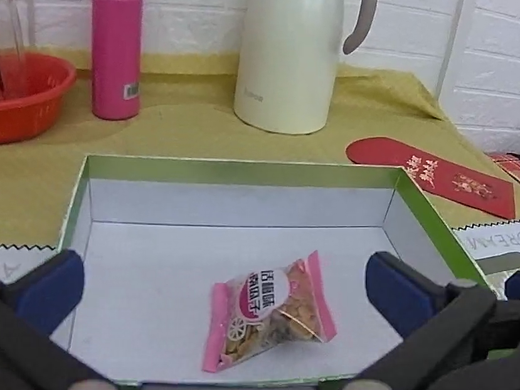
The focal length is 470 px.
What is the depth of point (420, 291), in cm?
10.5
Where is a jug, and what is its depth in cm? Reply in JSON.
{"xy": [292, 32], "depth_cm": 54.8}
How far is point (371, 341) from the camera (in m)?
0.306
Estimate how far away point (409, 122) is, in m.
0.684
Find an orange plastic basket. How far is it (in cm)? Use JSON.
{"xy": [3, 120], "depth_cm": 46.1}
